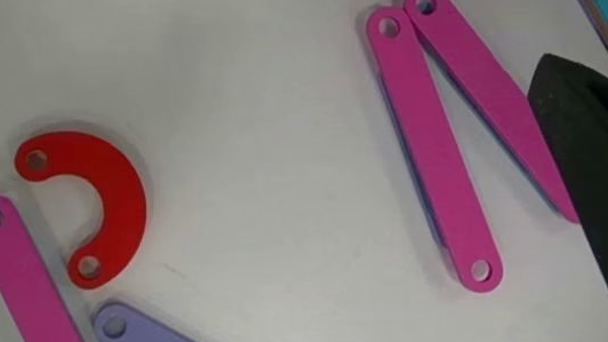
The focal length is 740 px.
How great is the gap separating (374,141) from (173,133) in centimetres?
9.0

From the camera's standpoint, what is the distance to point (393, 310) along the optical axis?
33.8 cm

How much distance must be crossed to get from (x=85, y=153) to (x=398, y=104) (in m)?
0.137

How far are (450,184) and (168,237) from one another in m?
0.124

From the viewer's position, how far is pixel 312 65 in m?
0.331

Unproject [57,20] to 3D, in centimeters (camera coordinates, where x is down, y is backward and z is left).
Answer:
(-6.6, -30.7, 10.8)

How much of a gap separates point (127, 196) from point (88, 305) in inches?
1.95

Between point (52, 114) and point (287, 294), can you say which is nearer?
point (52, 114)

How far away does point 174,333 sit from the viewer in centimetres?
31.4

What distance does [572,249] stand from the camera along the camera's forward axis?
0.356 m

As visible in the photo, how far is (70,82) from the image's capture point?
0.307 meters

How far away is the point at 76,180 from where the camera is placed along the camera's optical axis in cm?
30.7

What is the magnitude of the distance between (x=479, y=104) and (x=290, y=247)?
10.4 centimetres

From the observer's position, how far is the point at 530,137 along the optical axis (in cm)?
34.2

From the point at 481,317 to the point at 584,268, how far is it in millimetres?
53

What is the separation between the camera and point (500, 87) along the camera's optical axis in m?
0.339

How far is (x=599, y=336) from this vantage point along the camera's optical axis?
0.358 metres

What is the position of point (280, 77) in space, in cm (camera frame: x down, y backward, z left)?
(-4.2, -32.8, 1.1)

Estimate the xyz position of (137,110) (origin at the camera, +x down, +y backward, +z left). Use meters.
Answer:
(-0.026, -0.314, 0.073)

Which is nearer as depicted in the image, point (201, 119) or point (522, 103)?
point (201, 119)
